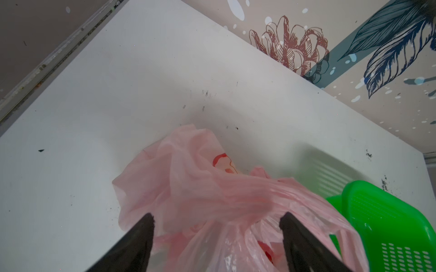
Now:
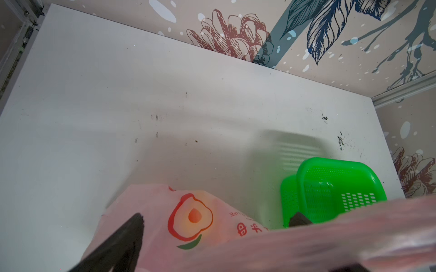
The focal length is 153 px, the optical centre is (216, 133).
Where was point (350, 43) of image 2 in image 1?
[414, 82]
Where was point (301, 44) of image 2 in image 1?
[358, 71]
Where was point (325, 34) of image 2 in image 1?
[389, 66]
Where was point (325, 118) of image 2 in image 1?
[370, 155]
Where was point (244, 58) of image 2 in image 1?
[295, 71]
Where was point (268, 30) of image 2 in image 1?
[329, 49]
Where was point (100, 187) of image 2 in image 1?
[142, 136]
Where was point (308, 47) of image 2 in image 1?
[365, 76]
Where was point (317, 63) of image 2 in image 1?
[369, 96]
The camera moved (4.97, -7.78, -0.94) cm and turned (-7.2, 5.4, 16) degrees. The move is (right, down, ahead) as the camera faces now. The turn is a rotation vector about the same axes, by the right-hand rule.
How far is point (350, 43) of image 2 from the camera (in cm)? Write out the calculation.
Match in image 1: (414, 82)
Lens distortion: small, but non-square pixels can throw off triangulation
Estimated depth ≈ 45.8 cm
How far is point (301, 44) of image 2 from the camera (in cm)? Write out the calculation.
Match in image 1: (358, 71)
Lens distortion: small, but non-square pixels can throw off triangulation
Estimated depth ≈ 45.9 cm
